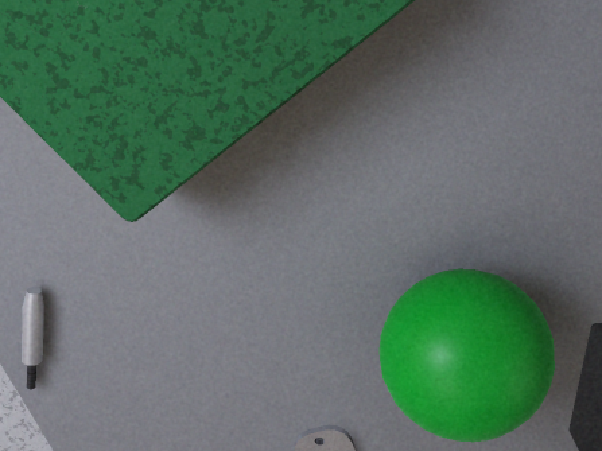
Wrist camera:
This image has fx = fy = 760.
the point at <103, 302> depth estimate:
28.4cm
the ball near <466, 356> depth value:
22.7cm
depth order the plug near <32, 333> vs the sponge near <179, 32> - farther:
The plug
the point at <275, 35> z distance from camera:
20.4cm
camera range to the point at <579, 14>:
23.3cm
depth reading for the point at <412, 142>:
25.2cm
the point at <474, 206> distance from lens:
26.2cm
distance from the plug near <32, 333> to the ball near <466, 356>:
15.9cm
